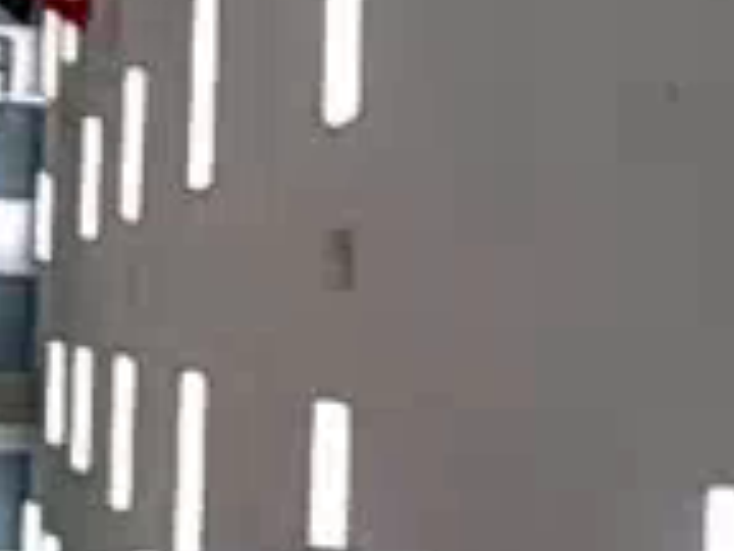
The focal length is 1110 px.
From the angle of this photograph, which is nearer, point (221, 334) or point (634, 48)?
point (634, 48)

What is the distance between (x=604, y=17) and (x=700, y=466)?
45.88 inches

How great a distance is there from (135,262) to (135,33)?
1.853m

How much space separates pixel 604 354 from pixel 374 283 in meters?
1.522

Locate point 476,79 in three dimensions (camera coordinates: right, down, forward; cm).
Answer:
(33.3, -62.2, 356.7)

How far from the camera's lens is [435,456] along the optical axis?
3710 millimetres

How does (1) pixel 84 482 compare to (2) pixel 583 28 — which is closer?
(2) pixel 583 28

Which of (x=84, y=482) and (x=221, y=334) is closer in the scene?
(x=221, y=334)

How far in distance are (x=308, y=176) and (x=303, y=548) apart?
164.8 centimetres

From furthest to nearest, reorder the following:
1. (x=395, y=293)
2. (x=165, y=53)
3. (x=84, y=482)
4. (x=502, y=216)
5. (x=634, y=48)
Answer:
1. (x=84, y=482)
2. (x=165, y=53)
3. (x=395, y=293)
4. (x=502, y=216)
5. (x=634, y=48)

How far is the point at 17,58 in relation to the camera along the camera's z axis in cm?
1230.0

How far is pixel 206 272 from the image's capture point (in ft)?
21.428

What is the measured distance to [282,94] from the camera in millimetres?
5352

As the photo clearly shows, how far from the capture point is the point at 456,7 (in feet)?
12.283

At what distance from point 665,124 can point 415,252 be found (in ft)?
4.515

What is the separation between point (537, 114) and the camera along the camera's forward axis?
322.8 centimetres

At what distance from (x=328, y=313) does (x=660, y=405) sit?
2.174 m

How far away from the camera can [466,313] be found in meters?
3.560

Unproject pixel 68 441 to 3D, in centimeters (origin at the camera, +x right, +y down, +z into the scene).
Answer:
(-281.5, 156.2, 1011.6)

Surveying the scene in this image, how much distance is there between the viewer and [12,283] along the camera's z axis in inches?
487.75

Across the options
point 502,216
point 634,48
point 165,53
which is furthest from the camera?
point 165,53

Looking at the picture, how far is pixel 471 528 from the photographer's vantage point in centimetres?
346.8

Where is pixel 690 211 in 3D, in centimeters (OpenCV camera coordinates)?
(71.4, -14.3, 258.2)
